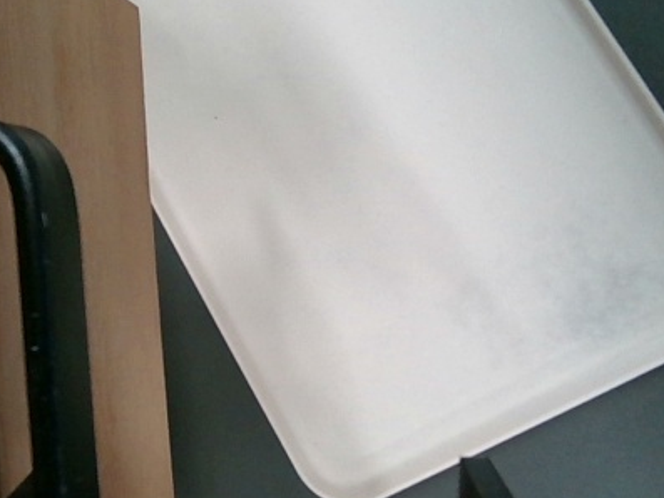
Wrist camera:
Of the handle at column 47, row 331 and the spot at column 121, row 294, the one with the larger depth is the spot at column 121, row 294.
Between the spot at column 97, row 490 and the spot at column 318, row 45, the nearer to the camera turns out to be the spot at column 97, row 490.
From the lens, the spot at column 295, row 101 is about 385 millimeters away.
The photo places the spot at column 81, row 457 at a depth of 124 millimeters.
The 3D distance between the spot at column 587, row 261 and the spot at column 318, row 45 comes to 195 millimeters.
The spot at column 352, row 433 lies at roughly 382 millimeters from the camera.
